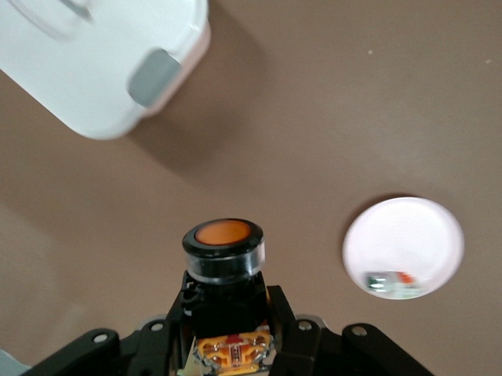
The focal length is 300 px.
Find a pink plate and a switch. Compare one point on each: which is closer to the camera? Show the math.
Pink plate: pixel (408, 227), depth ≈ 50.4 cm
Switch: pixel (223, 252), depth ≈ 11.7 cm
Compare the depths: 11.7 < 50.4
Answer: switch
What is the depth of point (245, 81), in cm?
48.1
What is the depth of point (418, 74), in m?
0.45
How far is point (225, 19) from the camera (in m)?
0.46
